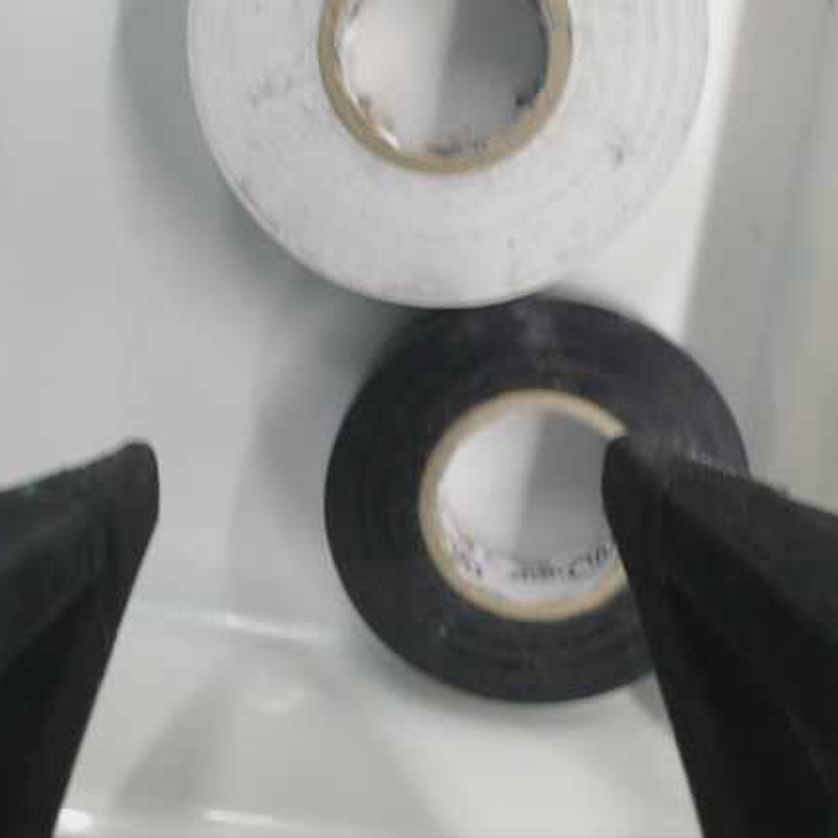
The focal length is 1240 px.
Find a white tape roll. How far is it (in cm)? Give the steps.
Position in the image: (422, 183)
Edges: (207, 137), (685, 137)
Size in pixels = 685 − 207 = 478 px
Real size ≈ 7.1 cm
Distance = focal length × real size ÷ size in pixels = 1240 × 7.1 ÷ 478 = 18.4 cm
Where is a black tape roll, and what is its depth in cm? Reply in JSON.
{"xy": [452, 366], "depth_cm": 19.0}
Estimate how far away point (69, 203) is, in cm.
20.9
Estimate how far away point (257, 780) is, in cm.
19.8
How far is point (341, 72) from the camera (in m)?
0.18
